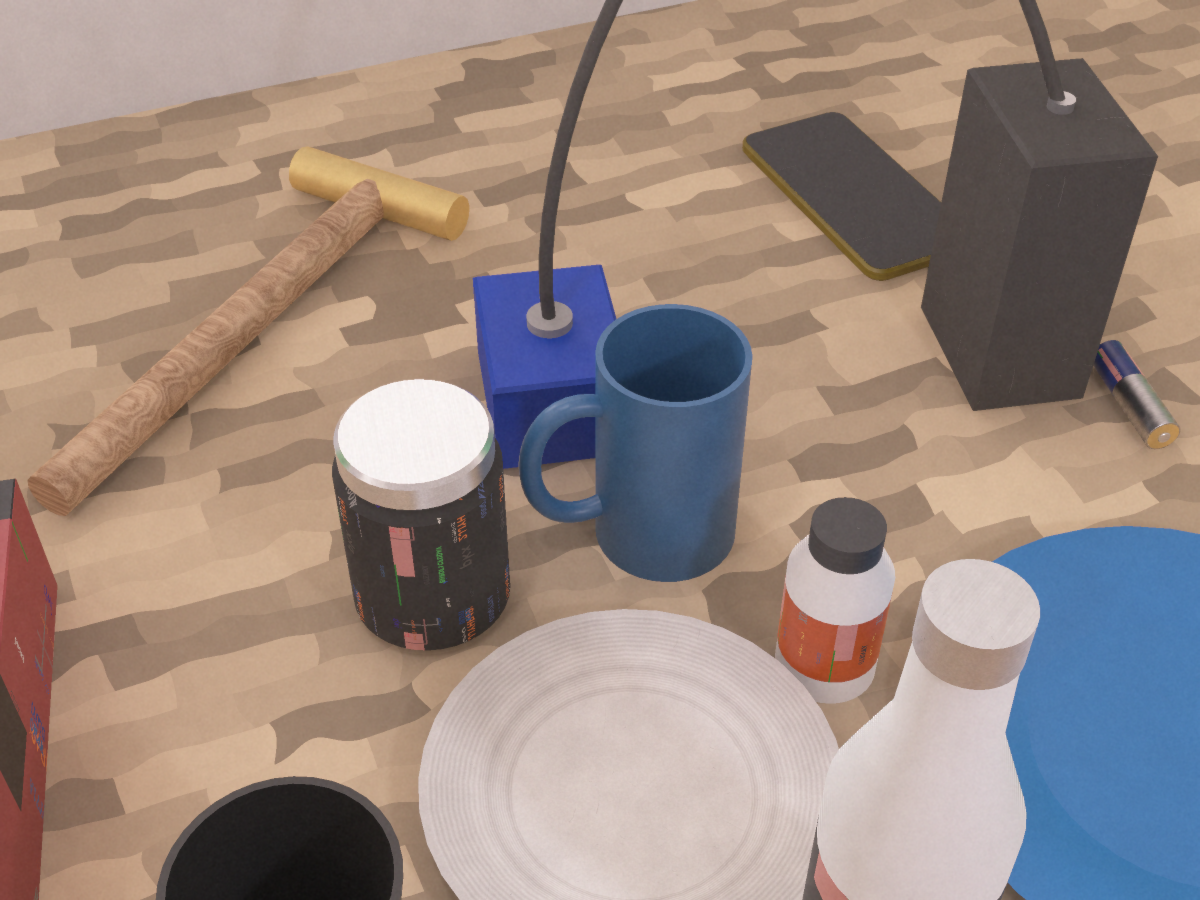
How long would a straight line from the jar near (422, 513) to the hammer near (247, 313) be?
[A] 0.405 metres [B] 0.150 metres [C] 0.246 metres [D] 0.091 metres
C
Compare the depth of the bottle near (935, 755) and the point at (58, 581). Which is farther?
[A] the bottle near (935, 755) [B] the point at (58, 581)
B
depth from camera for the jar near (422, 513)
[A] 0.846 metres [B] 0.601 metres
B
